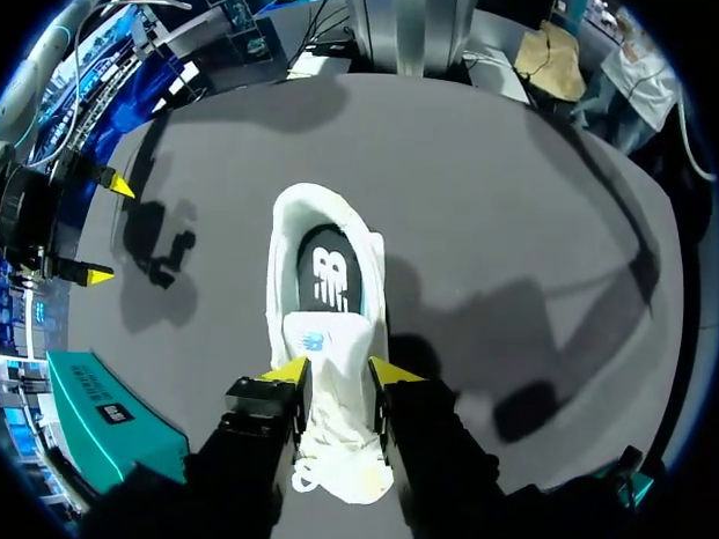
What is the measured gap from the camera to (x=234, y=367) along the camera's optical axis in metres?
0.24

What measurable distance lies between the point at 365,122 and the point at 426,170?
0.360 ft

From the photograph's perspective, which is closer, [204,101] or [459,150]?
[459,150]

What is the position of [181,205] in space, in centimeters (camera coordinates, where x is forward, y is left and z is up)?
(29.5, 27.3, 10.0)

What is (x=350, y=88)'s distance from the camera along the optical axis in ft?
0.99

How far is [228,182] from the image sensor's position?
29.0 centimetres

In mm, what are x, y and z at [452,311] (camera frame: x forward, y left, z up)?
(230, -92, -42)

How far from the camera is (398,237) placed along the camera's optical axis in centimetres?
25.0

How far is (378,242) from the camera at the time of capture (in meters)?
0.25

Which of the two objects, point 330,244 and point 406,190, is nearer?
point 330,244

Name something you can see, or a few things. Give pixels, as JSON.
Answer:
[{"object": "tongue", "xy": [327, 341]}]

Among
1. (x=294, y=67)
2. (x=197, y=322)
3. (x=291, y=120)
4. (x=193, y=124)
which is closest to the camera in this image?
(x=197, y=322)

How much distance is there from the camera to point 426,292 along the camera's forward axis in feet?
0.78

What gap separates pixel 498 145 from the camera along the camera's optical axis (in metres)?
0.26

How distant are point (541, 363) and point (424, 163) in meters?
0.27

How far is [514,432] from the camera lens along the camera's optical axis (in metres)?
0.19

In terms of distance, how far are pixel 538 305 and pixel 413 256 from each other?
6.21 inches

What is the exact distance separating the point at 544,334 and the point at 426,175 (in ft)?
0.75
